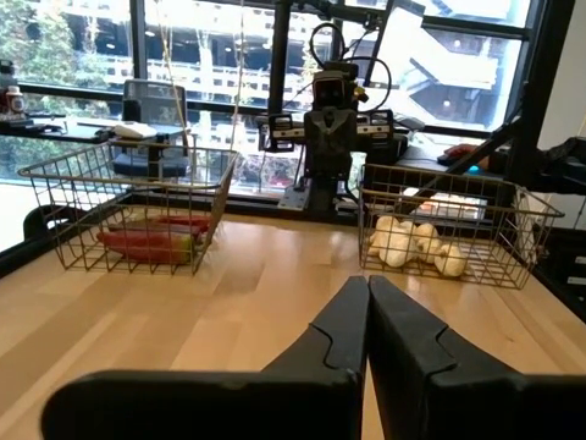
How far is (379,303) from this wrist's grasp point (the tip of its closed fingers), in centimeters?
2.3

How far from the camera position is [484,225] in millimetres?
751

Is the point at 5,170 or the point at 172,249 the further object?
the point at 5,170

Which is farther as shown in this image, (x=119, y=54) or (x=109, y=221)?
(x=119, y=54)

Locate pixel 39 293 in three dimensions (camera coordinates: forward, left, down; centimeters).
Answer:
(46.0, 27.7, 8.2)

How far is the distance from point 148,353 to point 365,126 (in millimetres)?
415

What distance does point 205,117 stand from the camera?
11.363 feet

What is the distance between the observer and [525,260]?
62.7 centimetres

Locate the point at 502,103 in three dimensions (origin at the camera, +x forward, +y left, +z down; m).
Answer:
(3.062, -1.703, -0.950)

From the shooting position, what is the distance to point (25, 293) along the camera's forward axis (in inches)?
18.06

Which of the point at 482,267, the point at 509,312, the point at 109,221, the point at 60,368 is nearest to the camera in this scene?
the point at 60,368

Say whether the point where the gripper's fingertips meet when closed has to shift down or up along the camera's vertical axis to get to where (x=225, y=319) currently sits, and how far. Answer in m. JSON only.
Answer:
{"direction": "down", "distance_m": 0.087}

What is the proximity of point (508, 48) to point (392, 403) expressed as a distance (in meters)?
3.583

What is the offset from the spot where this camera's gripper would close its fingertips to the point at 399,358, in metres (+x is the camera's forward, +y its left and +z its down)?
(-0.037, 0.001, 0.005)

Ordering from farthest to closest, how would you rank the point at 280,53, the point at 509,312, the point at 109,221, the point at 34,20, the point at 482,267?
the point at 34,20, the point at 280,53, the point at 109,221, the point at 482,267, the point at 509,312

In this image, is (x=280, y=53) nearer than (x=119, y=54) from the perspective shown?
Yes

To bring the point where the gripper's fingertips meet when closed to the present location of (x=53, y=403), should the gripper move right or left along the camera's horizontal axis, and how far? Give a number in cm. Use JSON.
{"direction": "left", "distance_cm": 4.3}

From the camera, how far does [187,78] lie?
3369 mm

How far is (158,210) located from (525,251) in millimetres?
655

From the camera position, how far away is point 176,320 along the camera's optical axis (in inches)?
16.72

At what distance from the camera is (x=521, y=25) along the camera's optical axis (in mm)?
2878

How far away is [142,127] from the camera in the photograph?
7.037 ft

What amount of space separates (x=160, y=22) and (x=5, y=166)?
65.27 inches

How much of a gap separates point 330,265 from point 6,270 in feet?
1.309

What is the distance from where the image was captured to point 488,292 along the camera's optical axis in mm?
526

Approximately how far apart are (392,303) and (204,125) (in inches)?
141.00

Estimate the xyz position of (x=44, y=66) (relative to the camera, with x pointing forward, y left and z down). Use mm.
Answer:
(3215, 1891, -1173)
